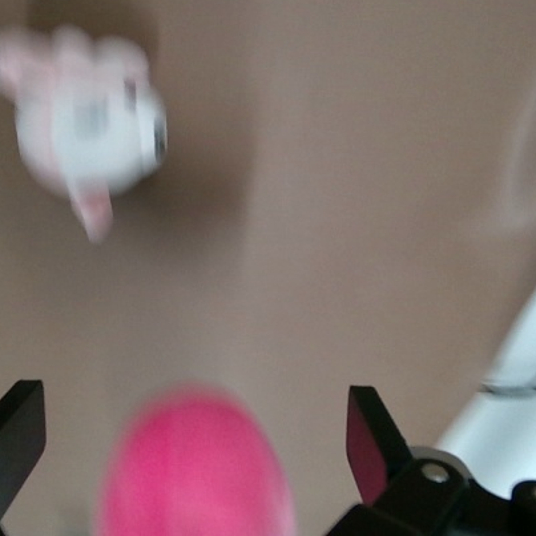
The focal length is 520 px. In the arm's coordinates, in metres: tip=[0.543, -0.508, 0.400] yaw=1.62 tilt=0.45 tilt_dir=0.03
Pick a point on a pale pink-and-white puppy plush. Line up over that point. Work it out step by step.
Pale pink-and-white puppy plush: at (81, 133)
Spot straight below the gripper: (219, 77)
Offset right in the image ≈ -0.104 m
Offset up in the image ≈ -0.006 m
Image right, in the arm's axes = (cos(yaw), sin(yaw)) = (cos(1.62), sin(1.62)) = (-0.049, 0.999)
Image up, in the arm's axes = (-sin(yaw), cos(yaw)) = (-0.999, -0.049)
Move = offset right × image right + offset up × image up = -0.104 × (-0.049, 0.999) + (-0.006) × (-0.999, -0.049) = (0.011, -0.104) m
New position = tip + move = (0.543, -0.508) + (0.011, -0.104) = (0.554, -0.612) m
Length of the move = √(0.011² + (-0.104)²) = 0.105 m
Already lined up (within 0.02 m)? 0.105 ≥ 0.02, so no
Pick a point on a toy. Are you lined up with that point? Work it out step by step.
Toy: at (193, 471)
Spot straight below the gripper: (219, 77)
Offset right in the image ≈ -0.012 m
Offset up in the image ≈ -0.134 m
Image right, in the arm's axes = (cos(yaw), sin(yaw)) = (cos(1.62), sin(1.62)) = (-0.049, 0.999)
Image up, in the arm's axes = (-sin(yaw), cos(yaw)) = (-0.999, -0.049)
Move = offset right × image right + offset up × image up = -0.012 × (-0.049, 0.999) + (-0.134) × (-0.999, -0.049) = (0.134, -0.005) m
New position = tip + move = (0.543, -0.508) + (0.134, -0.005) = (0.677, -0.513) m
Length of the move = √(0.134² + (-0.005)²) = 0.134 m
Lined up (within 0.02 m)? 0.134 ≥ 0.02, so no
